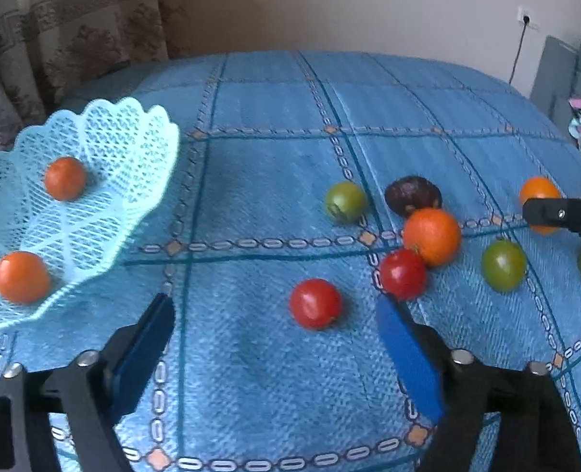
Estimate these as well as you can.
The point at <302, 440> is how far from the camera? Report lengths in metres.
Somewhere near 0.12 m.

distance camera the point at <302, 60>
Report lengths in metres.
About 0.41 m.

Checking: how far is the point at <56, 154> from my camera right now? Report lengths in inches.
Estimated at 8 in.

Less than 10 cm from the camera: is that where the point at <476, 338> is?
No

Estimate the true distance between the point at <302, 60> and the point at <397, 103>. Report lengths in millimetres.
It comes to 184 mm.

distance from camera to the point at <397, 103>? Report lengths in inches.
Estimated at 13 in.

